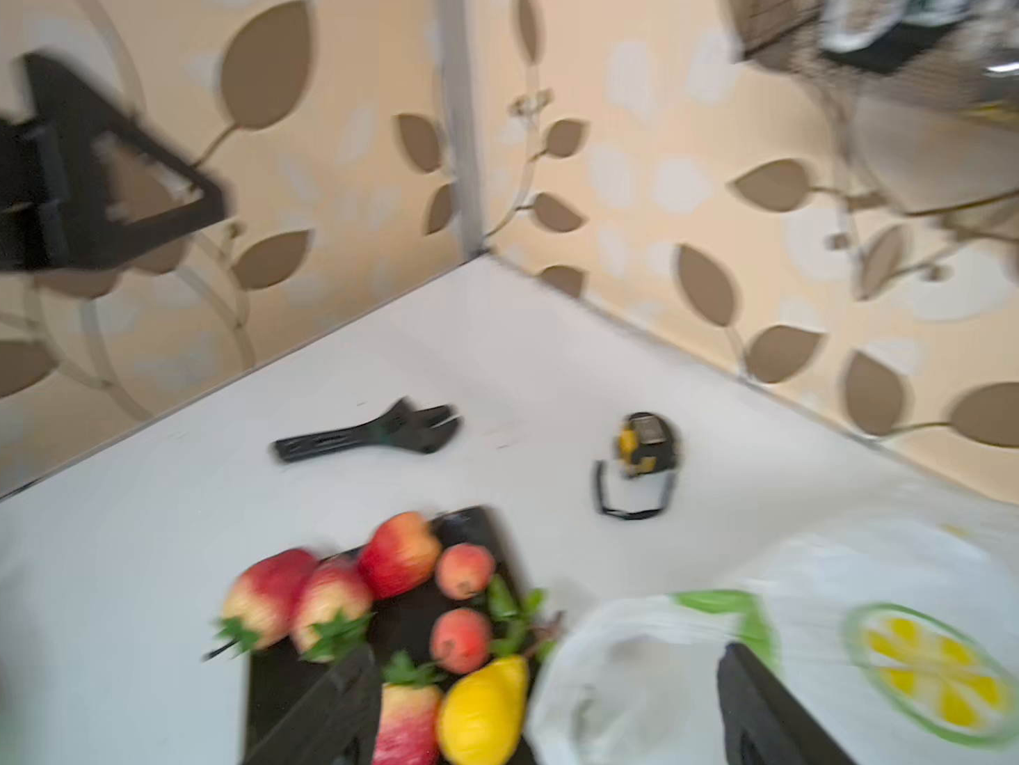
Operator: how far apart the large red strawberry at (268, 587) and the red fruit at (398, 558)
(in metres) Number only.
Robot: 0.091
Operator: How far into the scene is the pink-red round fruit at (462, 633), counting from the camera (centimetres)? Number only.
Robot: 33.7
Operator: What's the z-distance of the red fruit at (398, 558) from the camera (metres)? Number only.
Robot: 0.368
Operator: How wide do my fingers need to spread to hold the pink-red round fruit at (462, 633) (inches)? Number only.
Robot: 1.7
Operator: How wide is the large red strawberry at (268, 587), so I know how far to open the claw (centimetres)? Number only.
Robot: 4.8
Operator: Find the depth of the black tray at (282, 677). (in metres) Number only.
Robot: 0.339
